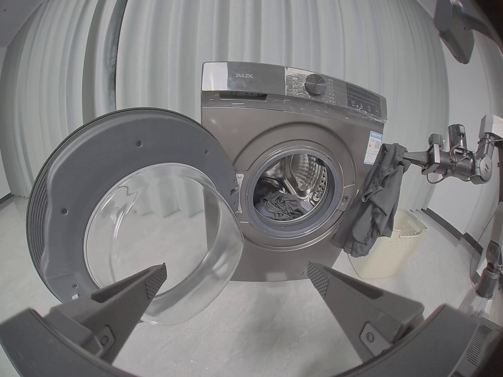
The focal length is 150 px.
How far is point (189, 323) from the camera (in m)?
0.459
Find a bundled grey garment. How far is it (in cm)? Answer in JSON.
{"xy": [285, 206], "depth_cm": 64.7}
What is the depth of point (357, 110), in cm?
33.4
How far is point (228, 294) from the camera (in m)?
0.597
